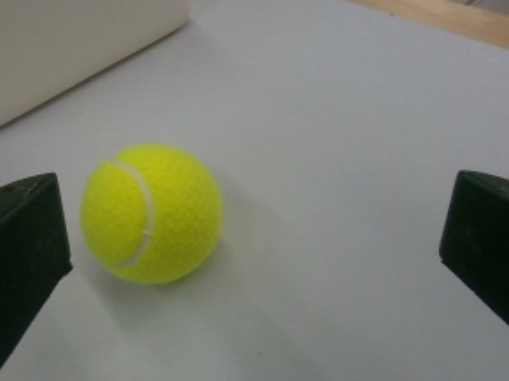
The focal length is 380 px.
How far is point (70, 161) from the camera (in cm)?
26.2
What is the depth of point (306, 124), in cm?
26.1
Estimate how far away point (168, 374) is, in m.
0.165
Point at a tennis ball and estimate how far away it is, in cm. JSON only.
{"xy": [151, 205], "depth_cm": 15.3}
